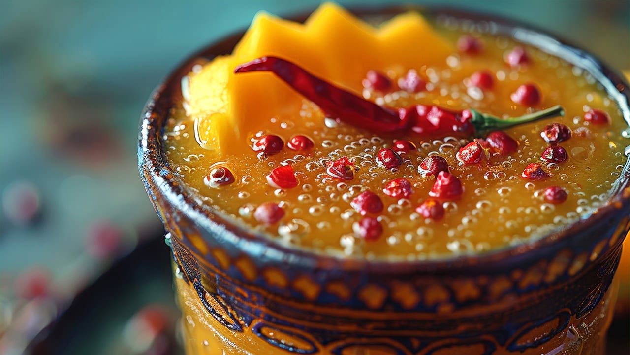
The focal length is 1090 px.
Relative to the camera, the green chili stem sits at a depth of 16.9 cm.
The camera's distance to the red chili pepper located at <386, 115> comes out to 17.1 cm.
